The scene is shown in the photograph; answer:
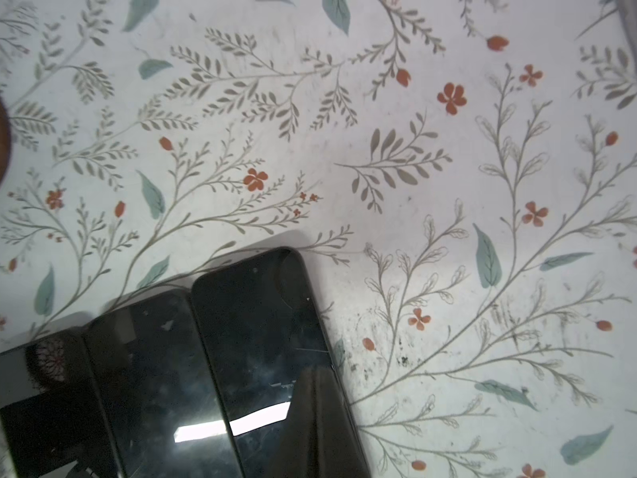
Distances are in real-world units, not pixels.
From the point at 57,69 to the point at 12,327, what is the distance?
0.167 meters

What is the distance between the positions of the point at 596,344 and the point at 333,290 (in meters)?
0.151

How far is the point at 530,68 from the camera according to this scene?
0.155 metres

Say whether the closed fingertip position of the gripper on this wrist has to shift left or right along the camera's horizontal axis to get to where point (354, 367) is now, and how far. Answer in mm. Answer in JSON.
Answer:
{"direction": "right", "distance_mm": 24}

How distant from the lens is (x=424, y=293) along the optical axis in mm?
160

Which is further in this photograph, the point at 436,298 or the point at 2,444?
the point at 2,444

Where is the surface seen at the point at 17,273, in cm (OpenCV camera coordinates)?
(-20.4, 2.2, 18.0)

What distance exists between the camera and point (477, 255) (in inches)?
6.21

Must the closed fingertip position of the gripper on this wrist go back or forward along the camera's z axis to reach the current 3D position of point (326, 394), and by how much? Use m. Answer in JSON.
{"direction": "back", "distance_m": 0.017}

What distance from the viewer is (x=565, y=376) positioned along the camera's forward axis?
0.507 feet

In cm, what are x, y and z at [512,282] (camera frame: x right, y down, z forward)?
(11.3, 2.3, 15.6)

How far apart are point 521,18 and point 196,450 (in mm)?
308

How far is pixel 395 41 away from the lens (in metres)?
0.160

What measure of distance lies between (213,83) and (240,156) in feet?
0.158

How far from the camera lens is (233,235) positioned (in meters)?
0.168

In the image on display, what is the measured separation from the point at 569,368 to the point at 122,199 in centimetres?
28.8

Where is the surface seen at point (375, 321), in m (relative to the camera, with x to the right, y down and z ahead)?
(0.034, 0.046, 0.162)

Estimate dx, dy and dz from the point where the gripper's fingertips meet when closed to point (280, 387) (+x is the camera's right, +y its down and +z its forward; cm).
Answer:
(-2.0, 3.2, 6.1)

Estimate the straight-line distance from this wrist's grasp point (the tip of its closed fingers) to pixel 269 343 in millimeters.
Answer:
67

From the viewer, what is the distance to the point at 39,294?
17.9 cm

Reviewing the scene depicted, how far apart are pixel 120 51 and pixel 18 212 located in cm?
12.4

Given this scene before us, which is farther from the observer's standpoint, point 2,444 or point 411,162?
point 2,444

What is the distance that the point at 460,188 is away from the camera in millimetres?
158

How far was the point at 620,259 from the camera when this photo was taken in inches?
5.99
